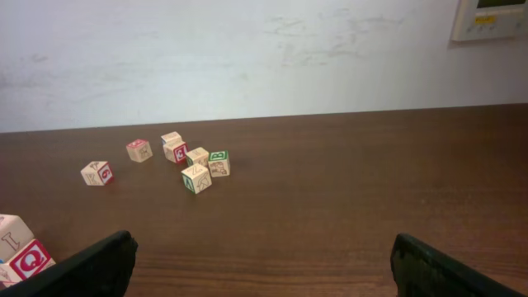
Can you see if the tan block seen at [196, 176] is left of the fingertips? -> yes
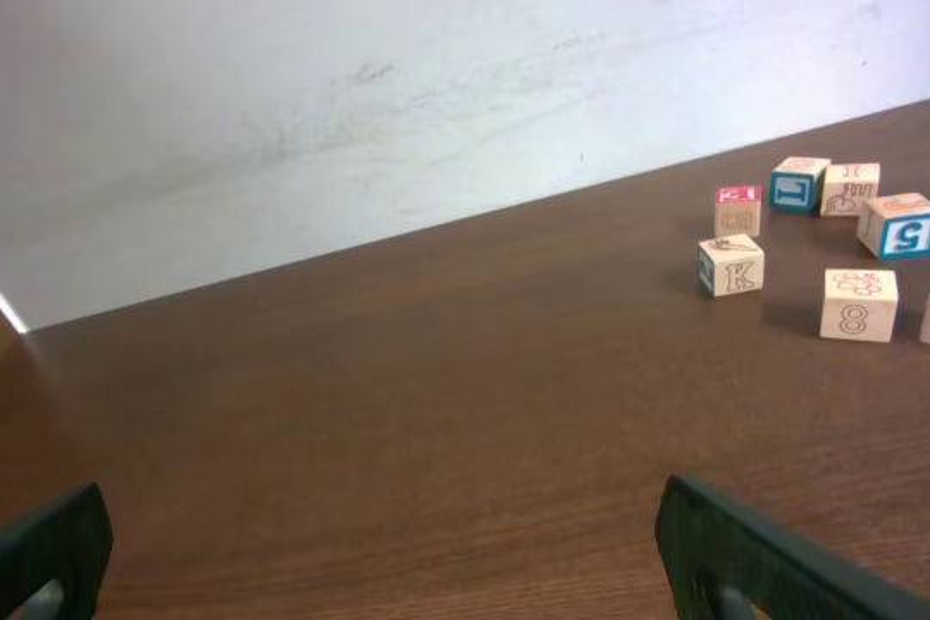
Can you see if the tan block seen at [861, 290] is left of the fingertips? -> no
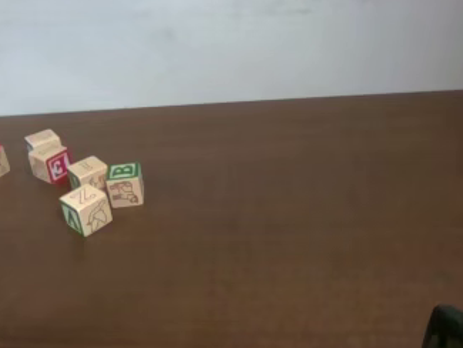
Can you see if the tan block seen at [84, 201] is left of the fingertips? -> yes
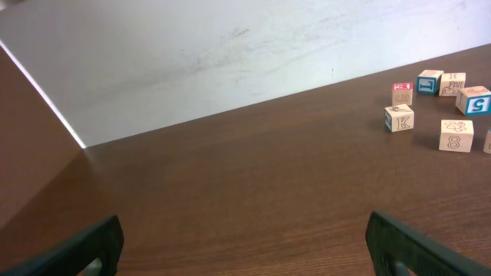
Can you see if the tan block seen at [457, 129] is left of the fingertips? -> no
